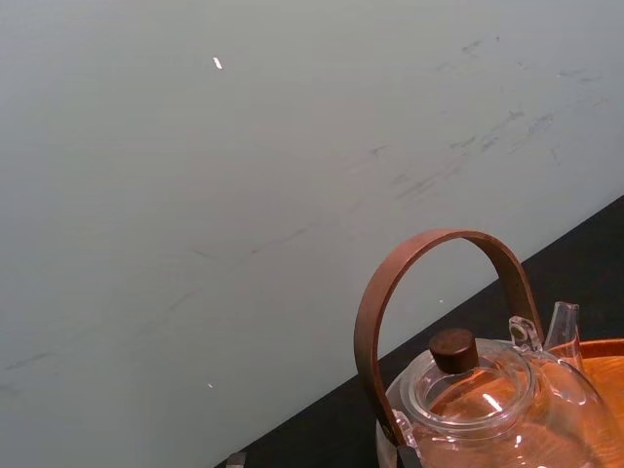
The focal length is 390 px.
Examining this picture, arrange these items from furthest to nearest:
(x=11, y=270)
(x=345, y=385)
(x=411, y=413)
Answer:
1. (x=345, y=385)
2. (x=11, y=270)
3. (x=411, y=413)

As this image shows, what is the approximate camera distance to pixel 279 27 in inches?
14.74

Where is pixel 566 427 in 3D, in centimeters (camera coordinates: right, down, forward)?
(11.8, 9.1, 18.0)

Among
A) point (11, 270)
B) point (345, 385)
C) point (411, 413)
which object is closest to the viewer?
point (411, 413)

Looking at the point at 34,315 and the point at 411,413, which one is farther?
the point at 34,315

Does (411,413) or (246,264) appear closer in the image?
(411,413)

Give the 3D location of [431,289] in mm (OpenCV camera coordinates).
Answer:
(141, 67, 471)

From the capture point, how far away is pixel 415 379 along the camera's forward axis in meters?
0.219

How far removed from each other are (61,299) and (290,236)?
22.8 centimetres

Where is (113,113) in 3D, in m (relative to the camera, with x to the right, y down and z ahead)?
(-0.184, -0.110, 0.351)

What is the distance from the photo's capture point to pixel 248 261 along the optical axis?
405mm

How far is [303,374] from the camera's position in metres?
0.445

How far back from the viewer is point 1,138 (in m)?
0.334

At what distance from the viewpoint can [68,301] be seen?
369 mm

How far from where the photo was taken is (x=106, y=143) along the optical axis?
0.354 meters

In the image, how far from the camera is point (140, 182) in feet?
1.201

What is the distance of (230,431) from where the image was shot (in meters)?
0.434

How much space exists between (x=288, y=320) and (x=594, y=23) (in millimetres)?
522

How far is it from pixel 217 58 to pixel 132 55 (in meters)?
0.076

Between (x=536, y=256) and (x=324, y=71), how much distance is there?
354 mm

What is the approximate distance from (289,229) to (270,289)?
6.7cm

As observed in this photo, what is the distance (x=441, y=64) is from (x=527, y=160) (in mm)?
170
